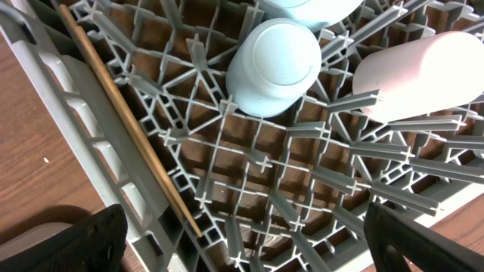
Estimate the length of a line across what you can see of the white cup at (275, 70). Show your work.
Actual size ≈ 5.5 cm
Edge pixels: (245, 40), (300, 95)
Size in pixels = √((300 − 245)² + (95 − 40)²) = 78 px
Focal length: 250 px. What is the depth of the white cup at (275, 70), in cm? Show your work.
Depth = focal length × actual size / size in pixels = 250 × 5.5 / 78 = 17.6 cm
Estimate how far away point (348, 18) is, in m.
0.268
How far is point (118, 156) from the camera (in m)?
0.207
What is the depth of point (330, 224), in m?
0.289
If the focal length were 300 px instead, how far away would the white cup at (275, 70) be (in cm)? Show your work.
Depth = focal length × actual size / size in pixels = 300 × 5.5 / 78 = 21.2 cm
